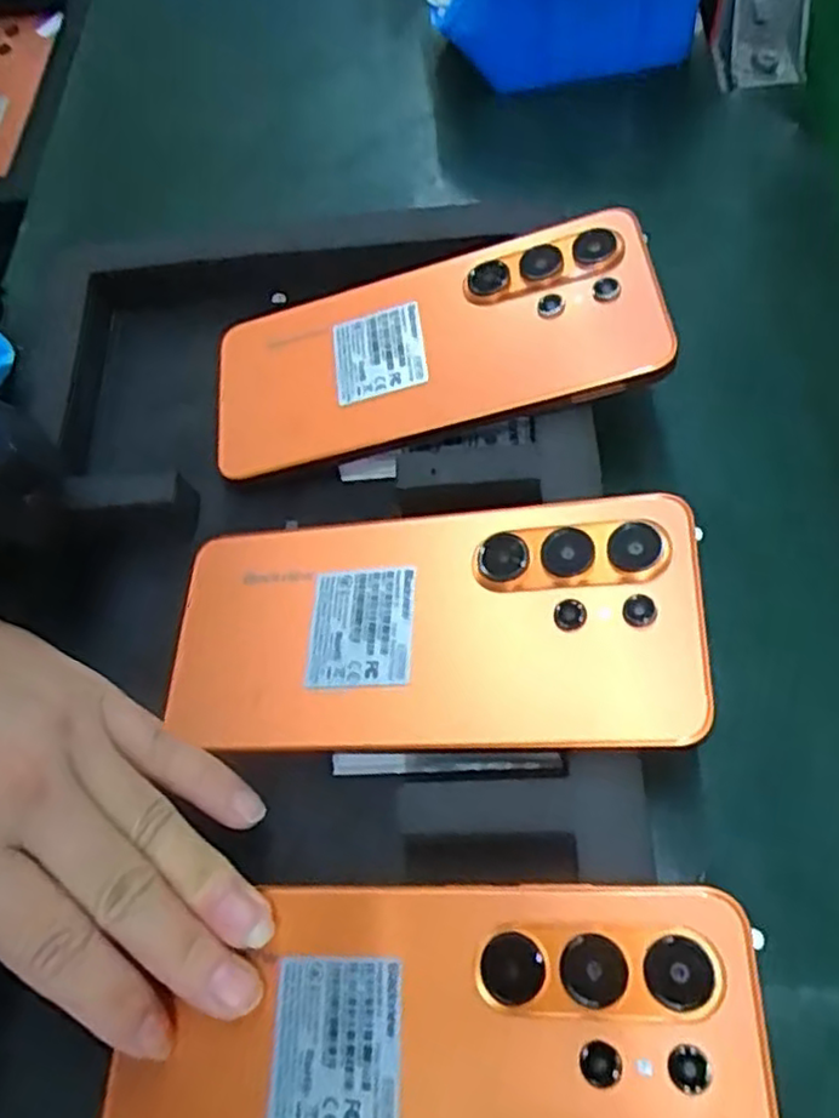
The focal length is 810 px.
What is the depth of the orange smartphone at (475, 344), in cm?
30.2
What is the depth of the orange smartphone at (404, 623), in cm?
25.1
